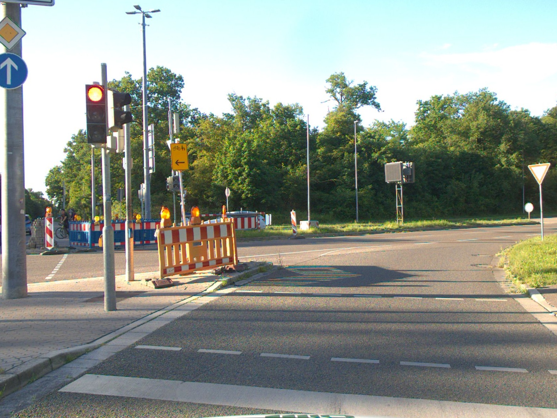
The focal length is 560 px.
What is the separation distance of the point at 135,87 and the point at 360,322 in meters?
70.6

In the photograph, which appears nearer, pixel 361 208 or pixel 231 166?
pixel 231 166

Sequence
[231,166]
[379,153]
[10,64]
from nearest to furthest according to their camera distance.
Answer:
[10,64] < [231,166] < [379,153]

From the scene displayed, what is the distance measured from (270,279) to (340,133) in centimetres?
5814

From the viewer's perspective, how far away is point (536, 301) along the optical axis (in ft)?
30.1

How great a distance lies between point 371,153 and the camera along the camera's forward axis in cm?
6660

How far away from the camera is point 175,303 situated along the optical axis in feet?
29.0

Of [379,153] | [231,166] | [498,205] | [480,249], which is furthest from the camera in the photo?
[498,205]

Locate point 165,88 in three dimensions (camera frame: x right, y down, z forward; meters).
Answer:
(-14.44, -14.65, 71.97)

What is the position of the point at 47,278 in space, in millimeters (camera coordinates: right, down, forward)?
(-5119, 1472, 12503)

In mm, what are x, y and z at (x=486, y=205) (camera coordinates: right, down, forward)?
(27091, -419, 72953)

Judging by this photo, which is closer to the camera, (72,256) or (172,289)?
(172,289)

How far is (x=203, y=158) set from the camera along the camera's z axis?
61.0 m

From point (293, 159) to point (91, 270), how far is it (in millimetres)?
52428

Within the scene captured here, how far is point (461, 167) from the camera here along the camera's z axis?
74945mm

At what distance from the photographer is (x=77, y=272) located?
13.6 meters

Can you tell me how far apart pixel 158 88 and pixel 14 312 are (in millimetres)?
71490

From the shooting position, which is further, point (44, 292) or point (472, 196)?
point (472, 196)

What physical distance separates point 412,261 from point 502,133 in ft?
220

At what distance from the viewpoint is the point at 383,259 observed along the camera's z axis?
1620cm

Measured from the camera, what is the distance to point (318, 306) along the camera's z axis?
28.5ft

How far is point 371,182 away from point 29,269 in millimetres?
53031

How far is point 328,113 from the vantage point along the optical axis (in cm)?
6957
